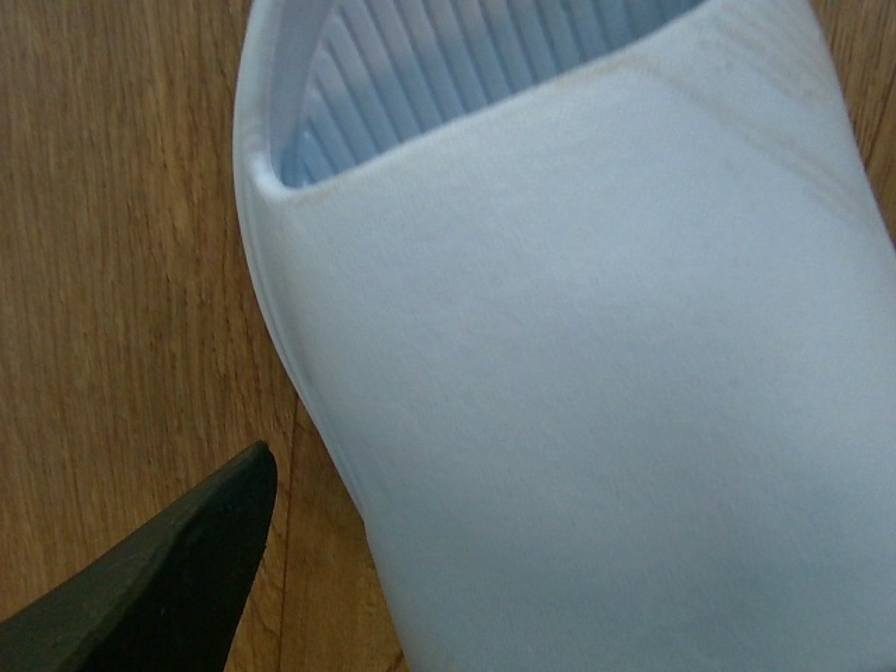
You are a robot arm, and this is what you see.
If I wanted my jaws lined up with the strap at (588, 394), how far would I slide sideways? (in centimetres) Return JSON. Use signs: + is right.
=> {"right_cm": 0.8}
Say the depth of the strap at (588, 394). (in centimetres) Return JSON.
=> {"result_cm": 6.5}
